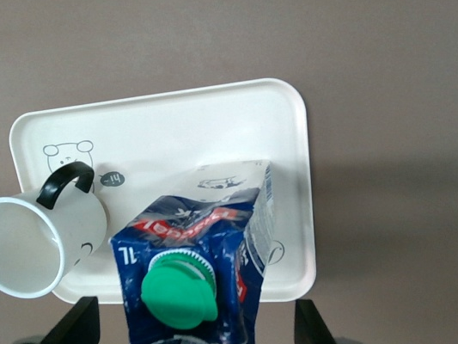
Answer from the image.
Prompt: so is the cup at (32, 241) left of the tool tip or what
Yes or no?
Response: yes

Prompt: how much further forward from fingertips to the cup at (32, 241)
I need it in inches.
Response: I'd say 7 in.

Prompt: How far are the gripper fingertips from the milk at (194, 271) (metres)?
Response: About 0.04 m straight-line.

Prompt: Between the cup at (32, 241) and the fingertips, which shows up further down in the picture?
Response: The fingertips are further down in the picture.

